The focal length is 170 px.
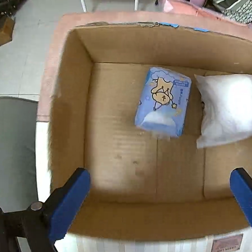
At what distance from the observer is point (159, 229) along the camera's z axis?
18.4 centimetres

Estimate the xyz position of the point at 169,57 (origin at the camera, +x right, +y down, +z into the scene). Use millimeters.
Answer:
(65, -108, 250)

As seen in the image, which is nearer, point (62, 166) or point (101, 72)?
point (62, 166)

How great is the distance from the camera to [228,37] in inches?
6.89

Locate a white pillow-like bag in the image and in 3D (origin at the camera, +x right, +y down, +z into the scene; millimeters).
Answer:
(229, 107), at (145, -26, 212)

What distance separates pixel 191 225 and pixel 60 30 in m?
0.411

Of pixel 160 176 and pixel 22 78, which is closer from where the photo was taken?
pixel 160 176

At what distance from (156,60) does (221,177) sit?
231 millimetres

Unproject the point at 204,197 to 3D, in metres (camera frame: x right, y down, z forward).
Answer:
(0.130, 0.127, 0.260)

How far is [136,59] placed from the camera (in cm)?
27.0

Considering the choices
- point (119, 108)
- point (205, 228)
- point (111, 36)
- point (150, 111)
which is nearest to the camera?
point (205, 228)

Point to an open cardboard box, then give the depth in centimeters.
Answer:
(67,101), 21.4 centimeters

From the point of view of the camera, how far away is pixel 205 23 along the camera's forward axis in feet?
0.939

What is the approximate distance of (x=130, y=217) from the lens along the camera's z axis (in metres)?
0.219

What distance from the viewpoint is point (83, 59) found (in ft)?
0.798

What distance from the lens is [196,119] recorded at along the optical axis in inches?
10.69

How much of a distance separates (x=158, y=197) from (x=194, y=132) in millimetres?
125

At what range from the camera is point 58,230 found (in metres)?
0.071

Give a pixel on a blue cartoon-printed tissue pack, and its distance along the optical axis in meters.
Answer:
(163, 102), 0.243 meters

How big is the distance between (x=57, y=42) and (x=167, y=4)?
24.94 inches
